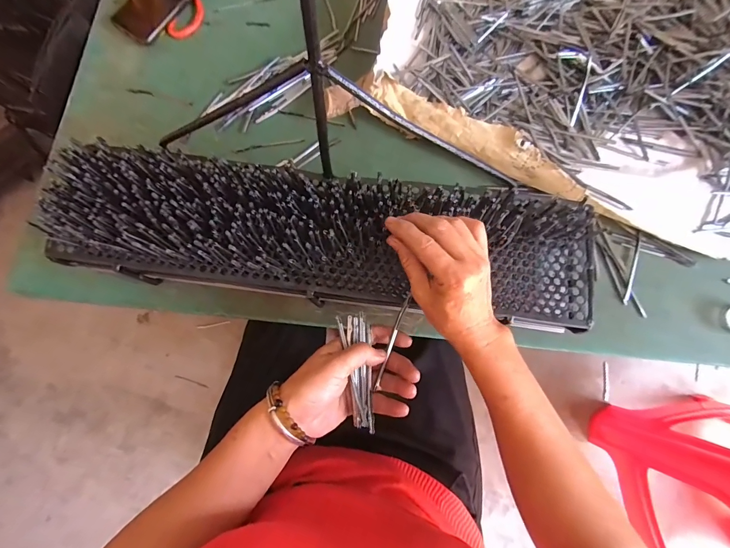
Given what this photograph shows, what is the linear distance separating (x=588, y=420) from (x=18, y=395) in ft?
5.552

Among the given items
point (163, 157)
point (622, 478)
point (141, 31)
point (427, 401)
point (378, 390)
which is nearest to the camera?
point (378, 390)

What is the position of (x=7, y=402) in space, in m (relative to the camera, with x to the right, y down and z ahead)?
(-1.069, 0.385, 1.028)

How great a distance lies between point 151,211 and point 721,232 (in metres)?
0.710

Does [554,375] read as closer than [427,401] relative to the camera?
No

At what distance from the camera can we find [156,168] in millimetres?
363

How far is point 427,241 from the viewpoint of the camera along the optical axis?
28.6cm

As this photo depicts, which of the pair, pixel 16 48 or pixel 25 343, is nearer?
pixel 16 48

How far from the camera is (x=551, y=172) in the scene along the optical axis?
1.451ft

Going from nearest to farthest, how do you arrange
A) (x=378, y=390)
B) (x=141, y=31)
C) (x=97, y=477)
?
1. (x=378, y=390)
2. (x=141, y=31)
3. (x=97, y=477)

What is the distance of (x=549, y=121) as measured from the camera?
1.634 ft

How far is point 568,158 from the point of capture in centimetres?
49.1

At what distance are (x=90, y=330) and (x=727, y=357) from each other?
4.940 ft

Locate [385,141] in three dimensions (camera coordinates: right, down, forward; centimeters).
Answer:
(3.1, -19.7, 51.2)

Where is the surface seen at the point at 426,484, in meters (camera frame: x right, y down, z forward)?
(0.070, 0.238, 0.388)

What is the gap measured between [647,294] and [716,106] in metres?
0.283

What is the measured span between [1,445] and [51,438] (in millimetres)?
165

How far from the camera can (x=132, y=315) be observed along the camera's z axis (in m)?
1.076

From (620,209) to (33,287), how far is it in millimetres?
822

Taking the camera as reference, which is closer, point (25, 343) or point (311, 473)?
point (311, 473)

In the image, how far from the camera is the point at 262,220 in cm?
34.8

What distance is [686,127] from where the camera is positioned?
48.8cm

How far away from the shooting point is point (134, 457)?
3.309ft
